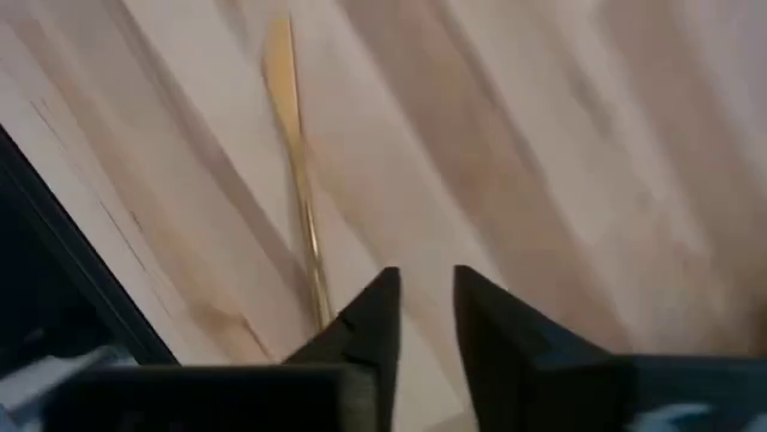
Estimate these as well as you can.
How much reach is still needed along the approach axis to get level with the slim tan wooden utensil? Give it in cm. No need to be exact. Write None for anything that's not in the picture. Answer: 10 cm
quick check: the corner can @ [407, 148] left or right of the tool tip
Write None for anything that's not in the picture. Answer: None
